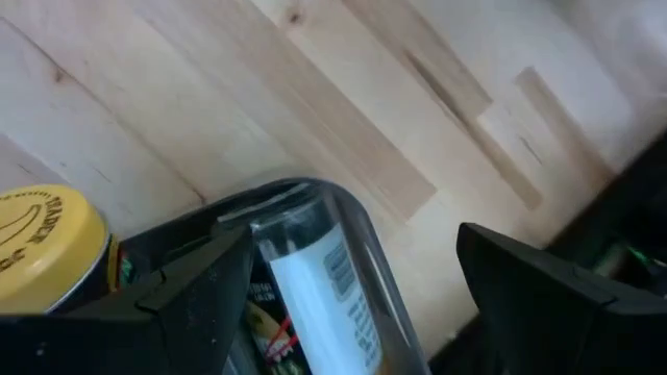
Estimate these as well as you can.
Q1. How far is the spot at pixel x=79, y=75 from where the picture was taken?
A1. 16.8 cm.

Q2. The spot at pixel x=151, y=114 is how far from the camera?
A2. 17.6 cm.

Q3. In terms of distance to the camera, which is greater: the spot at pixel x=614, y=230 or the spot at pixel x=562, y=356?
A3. The spot at pixel x=614, y=230.

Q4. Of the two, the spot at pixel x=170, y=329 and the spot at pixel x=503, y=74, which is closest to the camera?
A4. The spot at pixel x=170, y=329.

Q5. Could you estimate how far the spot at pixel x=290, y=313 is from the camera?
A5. 13.7 cm.

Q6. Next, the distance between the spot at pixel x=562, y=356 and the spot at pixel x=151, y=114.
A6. 19.0 cm.

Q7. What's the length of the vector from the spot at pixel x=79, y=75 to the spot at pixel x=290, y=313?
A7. 15.5 cm.

